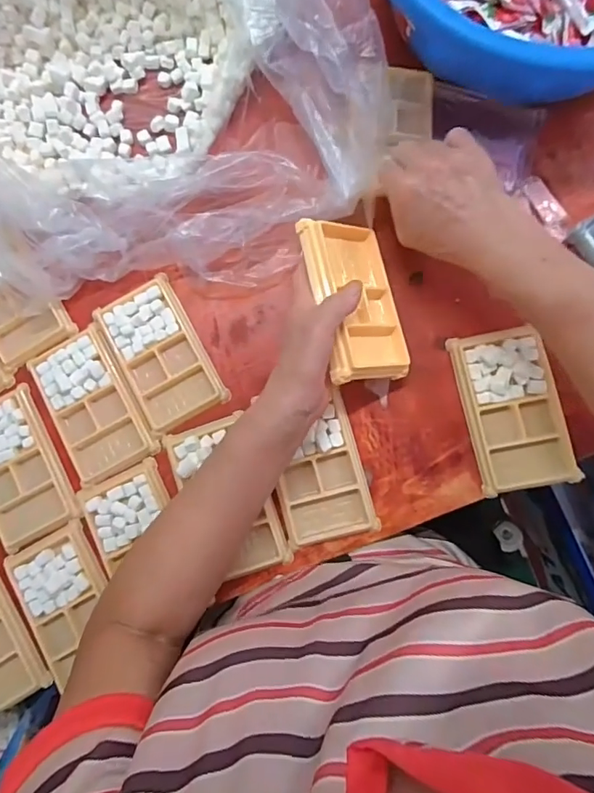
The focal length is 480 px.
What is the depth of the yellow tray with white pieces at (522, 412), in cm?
42.1
